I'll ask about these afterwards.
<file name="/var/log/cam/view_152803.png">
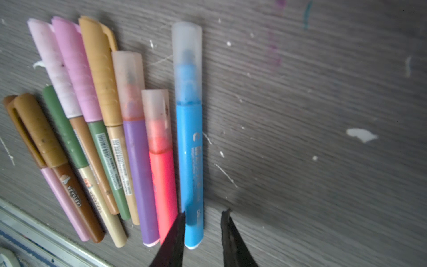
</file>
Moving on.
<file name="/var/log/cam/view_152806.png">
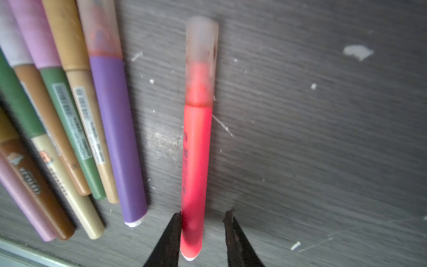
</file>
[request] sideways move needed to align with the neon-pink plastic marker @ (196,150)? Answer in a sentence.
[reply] I need to move sideways to line up with the neon-pink plastic marker @ (196,150), and the move is 0.4 centimetres left.
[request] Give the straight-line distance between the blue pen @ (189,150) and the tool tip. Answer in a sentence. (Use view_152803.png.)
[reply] Distance from the claw tips to the blue pen @ (189,150) is estimated at 4.3 centimetres.
